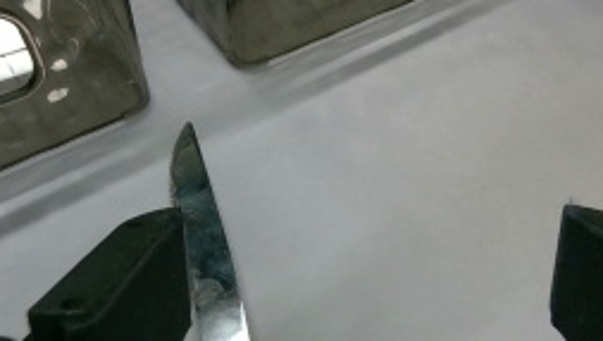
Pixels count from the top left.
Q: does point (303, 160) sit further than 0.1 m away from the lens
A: Yes
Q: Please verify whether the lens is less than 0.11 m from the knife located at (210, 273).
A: No
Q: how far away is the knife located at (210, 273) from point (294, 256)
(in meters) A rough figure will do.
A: 0.03 m
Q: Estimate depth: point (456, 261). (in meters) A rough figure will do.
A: 0.18 m
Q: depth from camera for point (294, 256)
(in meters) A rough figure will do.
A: 0.18 m
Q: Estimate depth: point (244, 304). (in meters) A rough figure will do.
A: 0.17 m
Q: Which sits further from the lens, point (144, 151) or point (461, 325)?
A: Point (144, 151)
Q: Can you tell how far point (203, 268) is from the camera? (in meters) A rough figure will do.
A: 0.17 m
